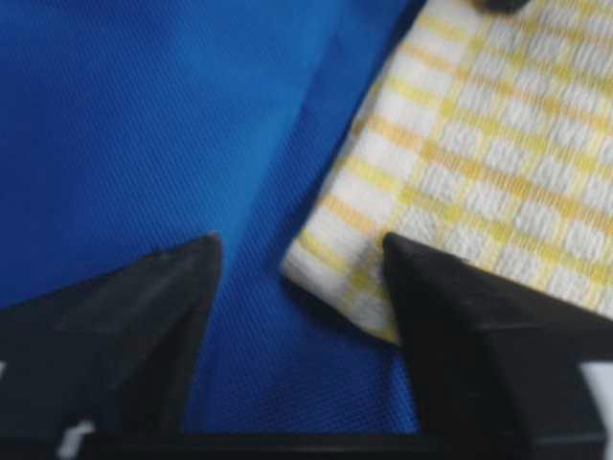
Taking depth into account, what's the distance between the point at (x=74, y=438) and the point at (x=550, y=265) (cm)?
11.9 centimeters
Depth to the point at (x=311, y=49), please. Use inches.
7.5 inches
